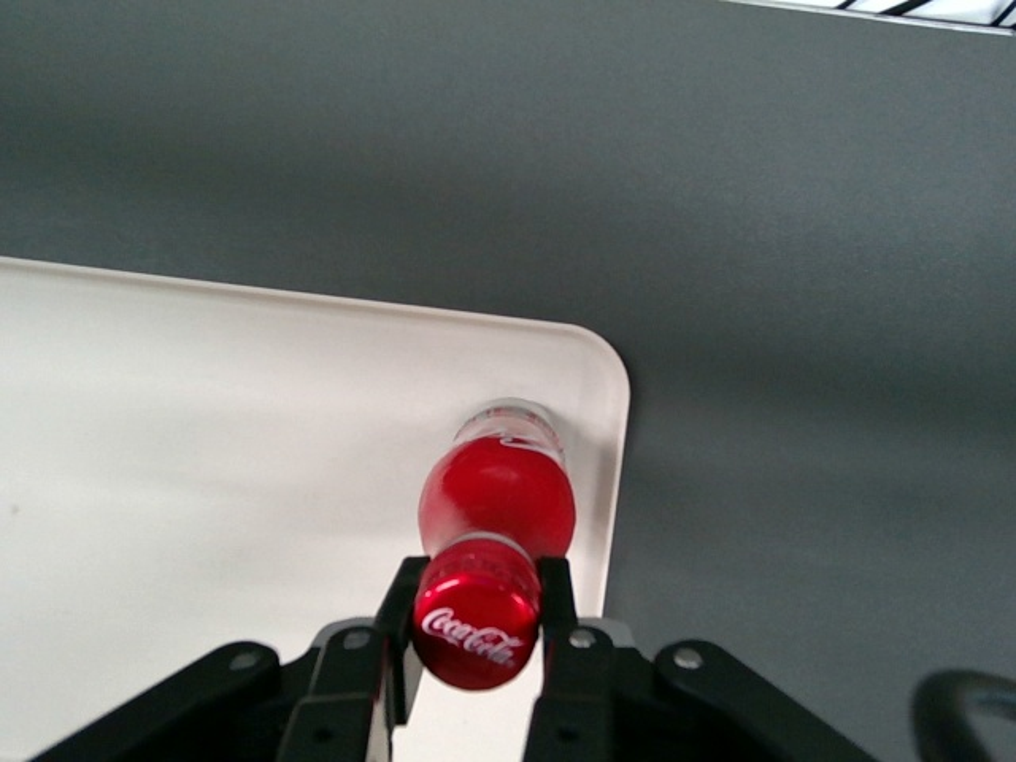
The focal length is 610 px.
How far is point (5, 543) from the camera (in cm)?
31.4
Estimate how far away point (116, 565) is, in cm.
31.4
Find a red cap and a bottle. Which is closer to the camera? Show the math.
Red cap: pixel (478, 599), depth ≈ 11.8 cm
Bottle: pixel (496, 500), depth ≈ 16.2 cm
Comparison: 11.8 < 16.2
Closer: red cap
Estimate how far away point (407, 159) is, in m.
0.316
